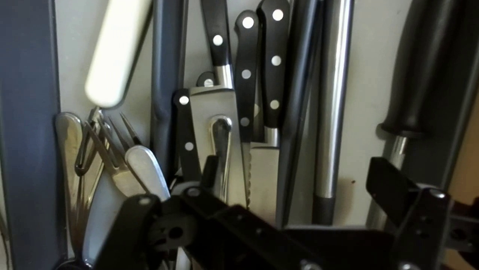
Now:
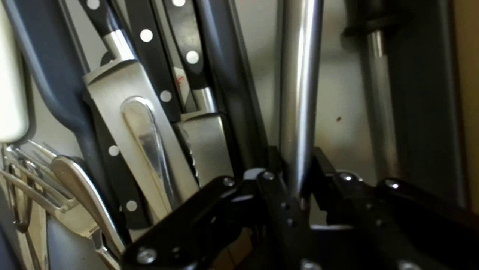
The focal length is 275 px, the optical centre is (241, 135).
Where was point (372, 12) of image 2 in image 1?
[406, 124]
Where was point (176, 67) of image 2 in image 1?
[256, 104]
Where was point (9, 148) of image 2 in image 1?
[100, 111]
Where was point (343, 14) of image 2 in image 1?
[386, 112]
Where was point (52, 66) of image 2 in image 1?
[167, 69]
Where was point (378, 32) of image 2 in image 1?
[404, 138]
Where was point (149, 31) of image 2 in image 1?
[249, 72]
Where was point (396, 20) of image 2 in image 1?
[422, 136]
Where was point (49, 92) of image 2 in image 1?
[159, 87]
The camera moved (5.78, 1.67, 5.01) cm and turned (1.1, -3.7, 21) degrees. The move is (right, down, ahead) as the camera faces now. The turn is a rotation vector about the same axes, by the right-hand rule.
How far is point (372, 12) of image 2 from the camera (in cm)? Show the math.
In image 1: (406, 124)
Lens distortion: small
Corrected for the turn = (406, 124) rotated by (-1.1, 3.7, -21) degrees = (416, 65)
Disparity in y = 65 − 12 = 53 px
Pixels from centre = 65 − 135 = -70 px
Depth = (focal length × move down − pixels from centre × move ahead) / disparity = (275 × 1.67 − (-70) × 5.01) / 53 = (459.25 − (-350.7)) / 53 = 809.95 / 53 = 15.3 cm
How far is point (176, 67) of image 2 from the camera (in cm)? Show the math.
In image 1: (256, 104)
Lens distortion: small
Corrected for the turn = (256, 104) rotated by (-1.1, 3.7, -21) degrees = (262, 103)
Disparity in x = 262 − 176 = 86 px
Pixels from centre = 262 − 241 = 21 px
Depth = (focal length × move right − pixels from centre × move ahead) / disparity = (275 × 5.78 − 21 × 5.01) / 86 = (1589.5 − 105.21) / 86 = 1484.29 / 86 = 17.3 cm
